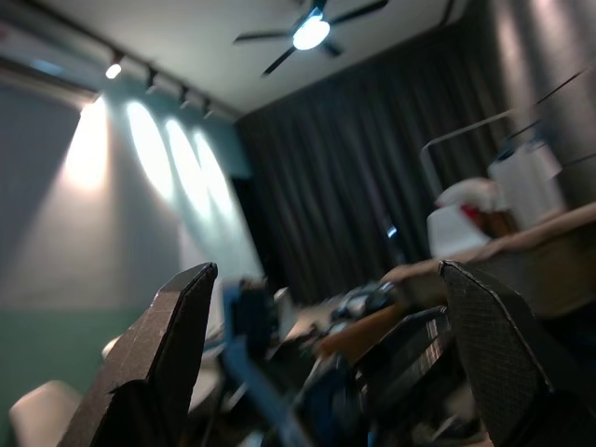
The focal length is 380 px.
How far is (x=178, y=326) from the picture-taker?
86 mm

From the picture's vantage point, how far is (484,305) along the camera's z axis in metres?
0.09

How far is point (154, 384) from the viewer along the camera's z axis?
70mm

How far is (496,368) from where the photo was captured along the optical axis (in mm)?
81

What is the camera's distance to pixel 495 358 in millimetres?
82

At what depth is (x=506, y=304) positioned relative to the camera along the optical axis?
0.268 feet

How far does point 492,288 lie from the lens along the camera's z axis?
0.09 metres
